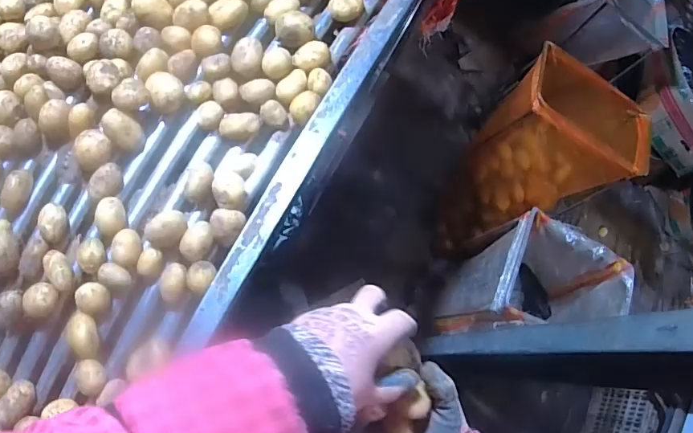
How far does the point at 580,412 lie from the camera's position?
1408 millimetres

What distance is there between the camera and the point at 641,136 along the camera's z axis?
0.973m

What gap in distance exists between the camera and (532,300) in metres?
1.135

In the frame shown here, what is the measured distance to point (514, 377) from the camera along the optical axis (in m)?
1.461

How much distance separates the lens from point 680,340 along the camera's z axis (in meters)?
0.403

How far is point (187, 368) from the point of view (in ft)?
0.987

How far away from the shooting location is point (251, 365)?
300 millimetres

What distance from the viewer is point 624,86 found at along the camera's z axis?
4.455ft

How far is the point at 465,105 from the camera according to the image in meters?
1.608

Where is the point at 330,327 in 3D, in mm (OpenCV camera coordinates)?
(-11, 79, 349)
